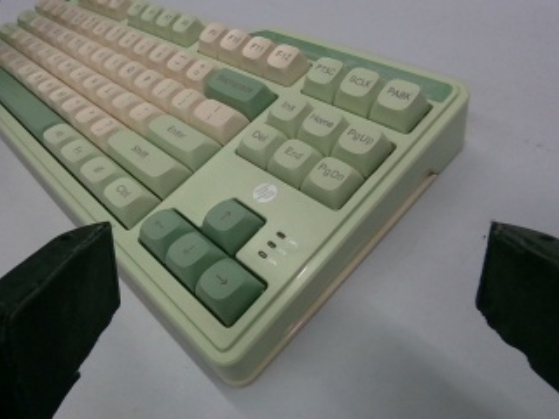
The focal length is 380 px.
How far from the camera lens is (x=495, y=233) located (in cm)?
8.3

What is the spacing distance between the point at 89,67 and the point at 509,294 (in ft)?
0.867

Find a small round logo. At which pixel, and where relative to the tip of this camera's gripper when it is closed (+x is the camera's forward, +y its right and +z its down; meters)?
(266, 191), offset (0.040, -0.009, -0.014)

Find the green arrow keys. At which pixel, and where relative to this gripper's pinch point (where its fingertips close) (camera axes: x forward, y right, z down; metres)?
(207, 250), offset (0.022, -0.029, 0.008)

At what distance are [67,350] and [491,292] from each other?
3.48 inches

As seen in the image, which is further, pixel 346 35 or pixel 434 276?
pixel 346 35

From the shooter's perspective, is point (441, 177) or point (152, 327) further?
point (441, 177)

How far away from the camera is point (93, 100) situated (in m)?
0.216

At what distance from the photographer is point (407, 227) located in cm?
16.1

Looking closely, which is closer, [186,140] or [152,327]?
[152,327]

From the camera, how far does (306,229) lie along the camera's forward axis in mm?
138

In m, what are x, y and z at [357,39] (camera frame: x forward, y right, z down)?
(0.259, 0.052, -0.115)

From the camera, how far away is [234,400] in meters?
0.128

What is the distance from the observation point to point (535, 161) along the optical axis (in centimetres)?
17.3

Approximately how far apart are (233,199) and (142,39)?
15.1 centimetres

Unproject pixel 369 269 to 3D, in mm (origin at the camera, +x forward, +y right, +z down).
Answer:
(152, 35, 24)

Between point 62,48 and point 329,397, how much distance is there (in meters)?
0.289

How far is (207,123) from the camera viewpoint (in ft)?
0.578

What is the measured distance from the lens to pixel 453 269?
14.7cm
